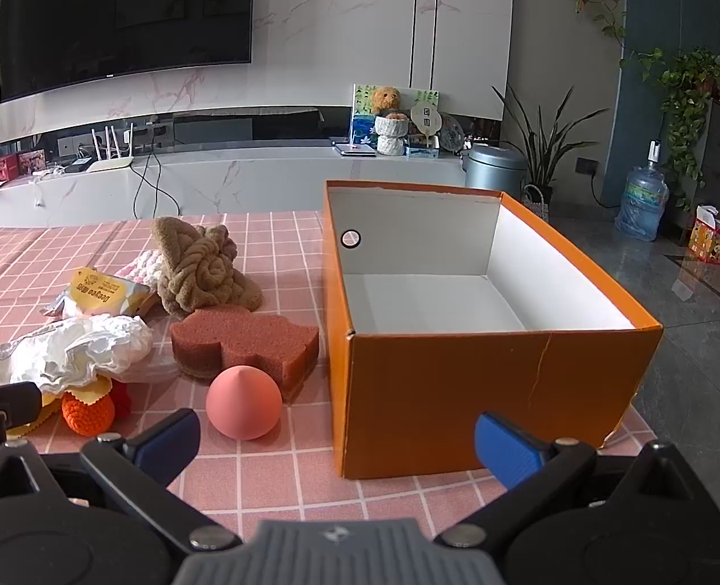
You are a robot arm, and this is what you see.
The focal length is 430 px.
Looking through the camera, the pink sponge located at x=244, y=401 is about 0.25 m away.
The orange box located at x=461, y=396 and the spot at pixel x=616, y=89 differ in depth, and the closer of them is the orange box located at x=461, y=396.
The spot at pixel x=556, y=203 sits 2.18 m from the camera.
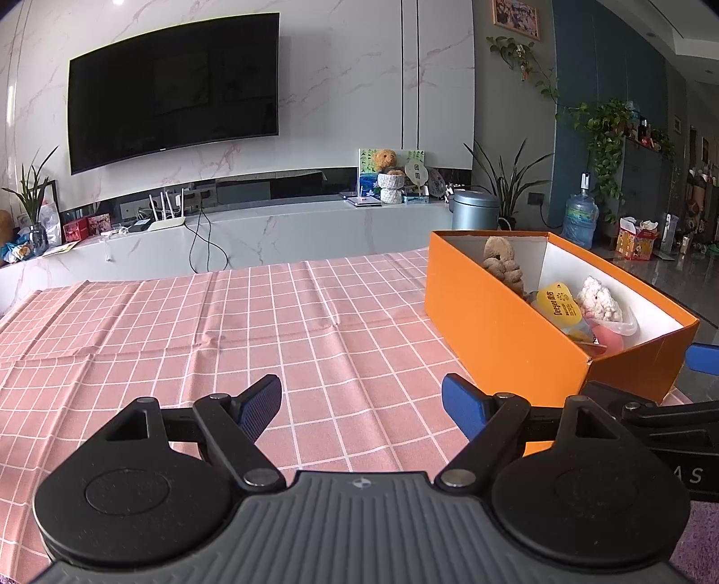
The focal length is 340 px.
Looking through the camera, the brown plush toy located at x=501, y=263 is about 0.32 m away.
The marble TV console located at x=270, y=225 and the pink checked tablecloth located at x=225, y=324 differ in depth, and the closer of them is the pink checked tablecloth.
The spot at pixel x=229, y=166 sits 1.57 m from the camera.
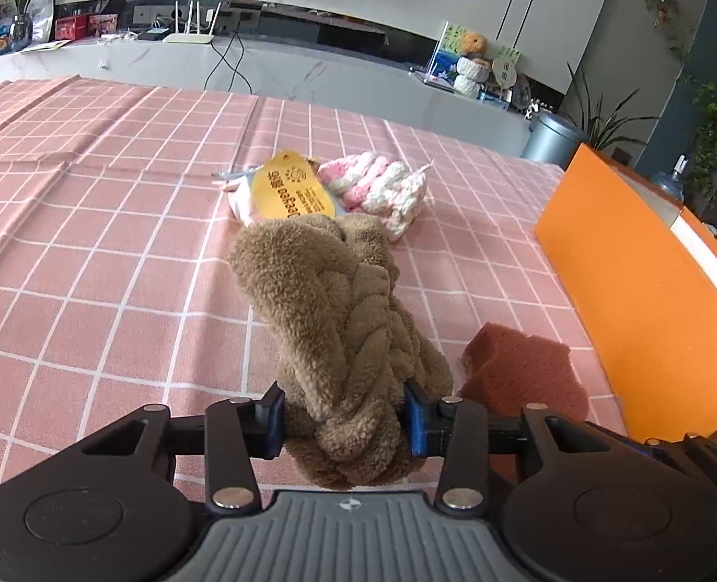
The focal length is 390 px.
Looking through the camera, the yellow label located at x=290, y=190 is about 0.25 m away.
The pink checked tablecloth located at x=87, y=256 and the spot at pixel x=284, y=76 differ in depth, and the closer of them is the pink checked tablecloth located at x=87, y=256.
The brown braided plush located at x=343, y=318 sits 0.12 m from the camera.
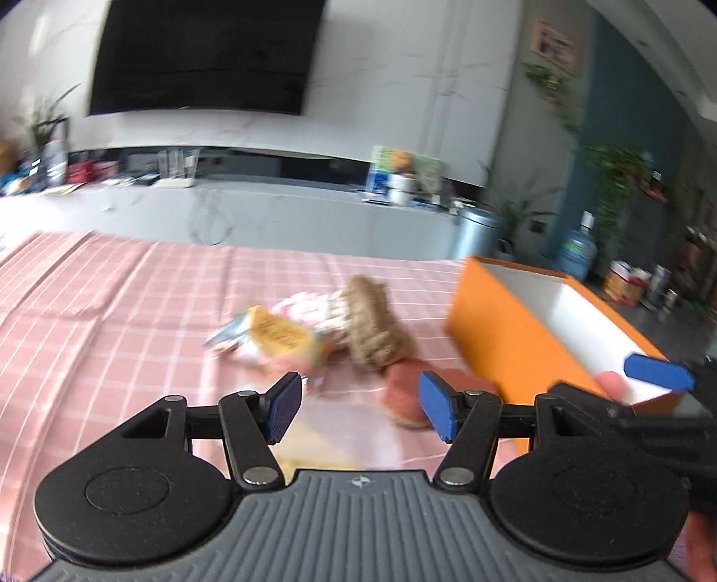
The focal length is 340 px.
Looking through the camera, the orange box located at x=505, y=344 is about 0.34 m away.
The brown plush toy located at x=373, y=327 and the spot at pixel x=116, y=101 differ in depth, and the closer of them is the brown plush toy located at x=373, y=327.
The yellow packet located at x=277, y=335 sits 0.33 m from the camera.
